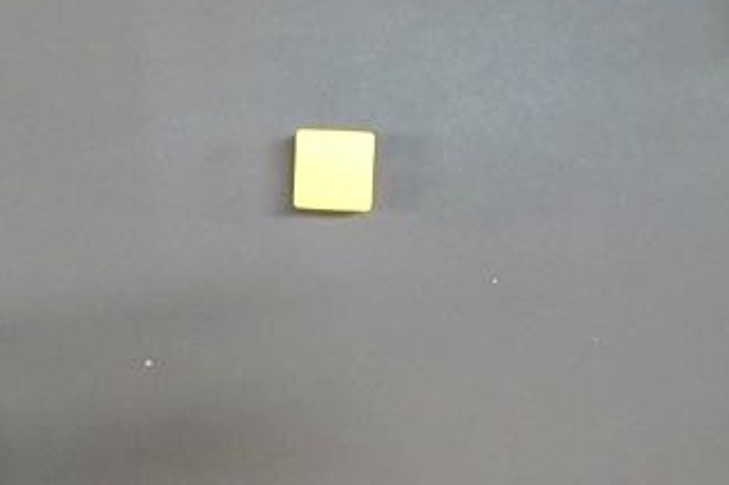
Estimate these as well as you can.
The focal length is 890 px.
The block measures 52 millimeters across.
The range from the camera to the block is 557 millimeters.
